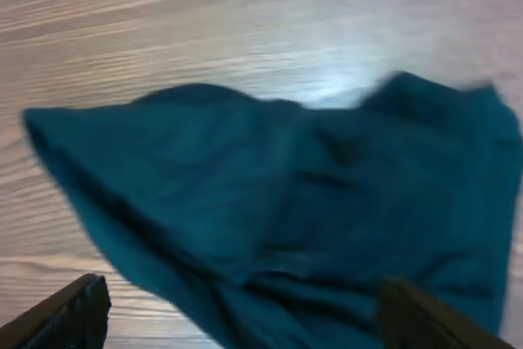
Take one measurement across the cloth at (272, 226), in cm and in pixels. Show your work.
True size ~ 32.2 cm
Edge pixels: (92, 236), (512, 215)
Size in the image = sqrt((512 - 92)**2 + (236 - 215)**2) = 421 px
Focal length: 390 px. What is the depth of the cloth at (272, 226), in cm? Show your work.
Depth = focal length * true size / size in the image = 390 * 32.2 / 421 = 29.8 cm
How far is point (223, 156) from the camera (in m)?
0.304
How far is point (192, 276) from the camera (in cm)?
31.3
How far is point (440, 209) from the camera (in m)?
0.283
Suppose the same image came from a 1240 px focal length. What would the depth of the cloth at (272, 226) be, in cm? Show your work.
Depth = focal length * true size / size in the image = 1240 * 32.2 / 421 = 94.8 cm
